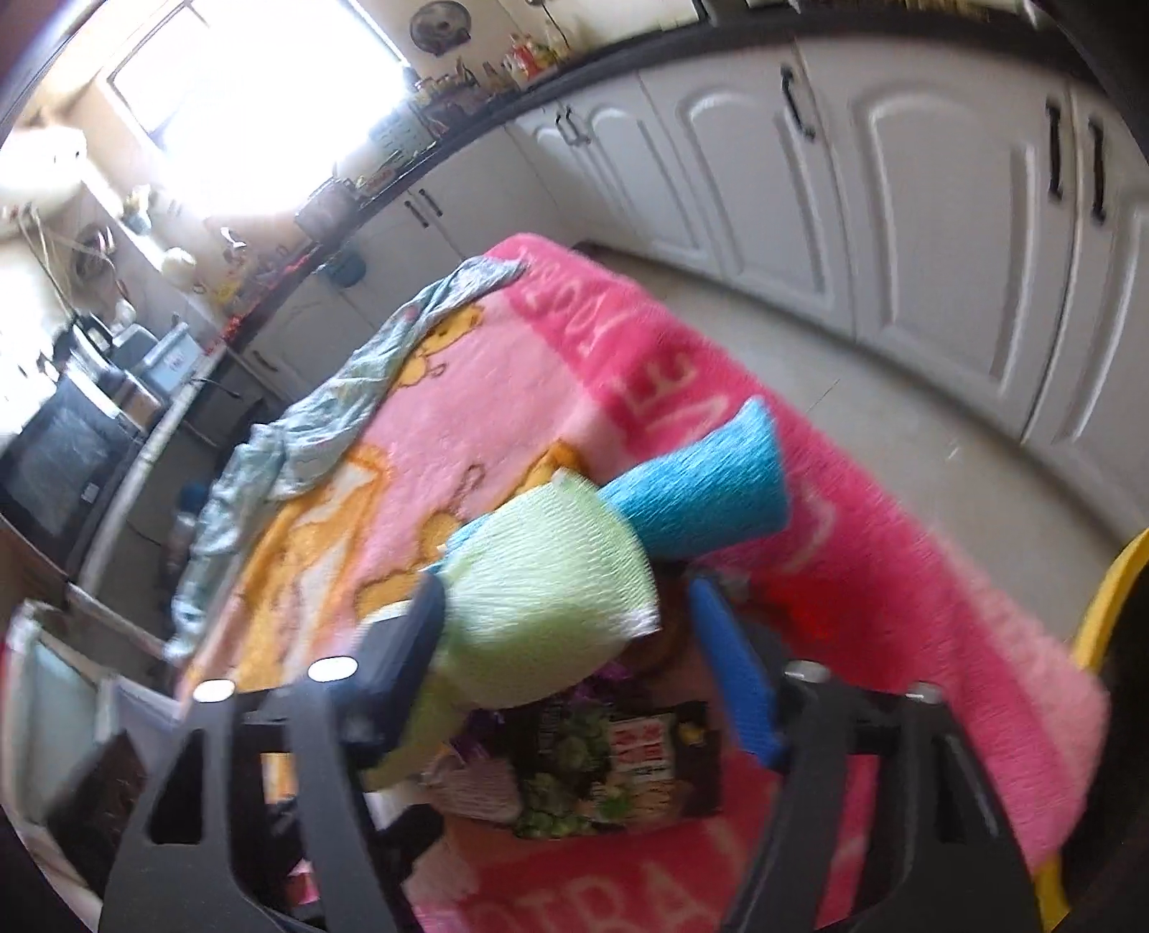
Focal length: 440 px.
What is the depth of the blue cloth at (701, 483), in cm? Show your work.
True size ≈ 3.9 cm
Opposite edges: (682, 449), (737, 543)
Size in pixels = √((737 - 682)² + (543 - 449)²) = 109 px
Distance = focal length × true size / size in pixels = 440 × 3.9 / 109 = 15.7 cm
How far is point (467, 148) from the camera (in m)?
1.227
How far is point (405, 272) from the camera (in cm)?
138.0
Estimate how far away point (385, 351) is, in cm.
50.0
